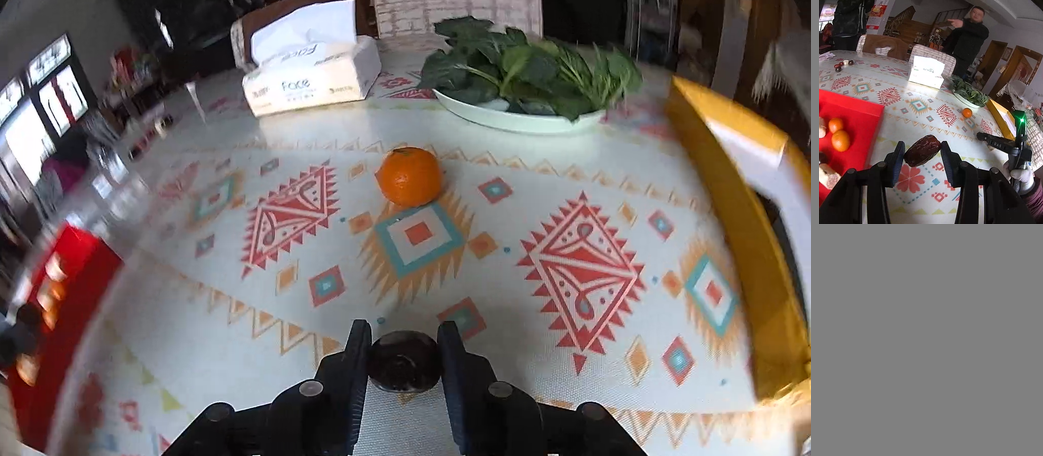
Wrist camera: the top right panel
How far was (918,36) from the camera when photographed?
3007 mm

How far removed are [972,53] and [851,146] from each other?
1322mm

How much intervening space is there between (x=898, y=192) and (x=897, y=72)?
0.44 metres

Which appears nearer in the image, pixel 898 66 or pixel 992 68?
pixel 898 66

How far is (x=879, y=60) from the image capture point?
49.7 cm

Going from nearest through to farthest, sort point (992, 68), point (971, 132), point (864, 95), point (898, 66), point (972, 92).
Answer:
point (864, 95) < point (971, 132) < point (972, 92) < point (898, 66) < point (992, 68)

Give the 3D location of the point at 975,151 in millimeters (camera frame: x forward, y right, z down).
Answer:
(257, 124, 107)

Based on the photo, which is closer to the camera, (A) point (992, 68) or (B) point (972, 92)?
(B) point (972, 92)

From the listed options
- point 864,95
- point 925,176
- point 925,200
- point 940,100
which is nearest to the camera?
point 925,200

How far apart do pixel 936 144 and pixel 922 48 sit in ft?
2.92

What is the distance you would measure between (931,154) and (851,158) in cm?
13.5

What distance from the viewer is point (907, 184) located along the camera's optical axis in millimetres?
139

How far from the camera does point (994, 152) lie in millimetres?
286

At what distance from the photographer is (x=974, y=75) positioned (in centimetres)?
361.9

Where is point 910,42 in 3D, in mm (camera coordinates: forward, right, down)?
(3001, -656, -2401)

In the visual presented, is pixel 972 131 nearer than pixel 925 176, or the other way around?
pixel 925 176

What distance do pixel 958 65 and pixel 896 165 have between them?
4.265ft

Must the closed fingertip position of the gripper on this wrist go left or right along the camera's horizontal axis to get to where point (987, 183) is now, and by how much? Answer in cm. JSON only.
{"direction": "right", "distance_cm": 5.4}

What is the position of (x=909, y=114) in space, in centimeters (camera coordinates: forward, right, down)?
(26.6, -5.4, 0.6)

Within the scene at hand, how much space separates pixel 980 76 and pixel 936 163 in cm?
386.0

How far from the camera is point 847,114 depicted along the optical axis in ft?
0.59

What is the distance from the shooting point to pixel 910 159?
0.330 feet

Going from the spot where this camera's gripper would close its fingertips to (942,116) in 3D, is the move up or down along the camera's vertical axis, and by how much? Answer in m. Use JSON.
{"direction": "up", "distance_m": 0.027}

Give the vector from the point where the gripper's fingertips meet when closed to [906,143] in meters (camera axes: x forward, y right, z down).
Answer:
(0.070, -0.037, 0.023)

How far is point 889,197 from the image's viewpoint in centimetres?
11.1

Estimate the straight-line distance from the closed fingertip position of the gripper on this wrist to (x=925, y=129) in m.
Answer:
0.12

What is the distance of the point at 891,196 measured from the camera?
0.373ft
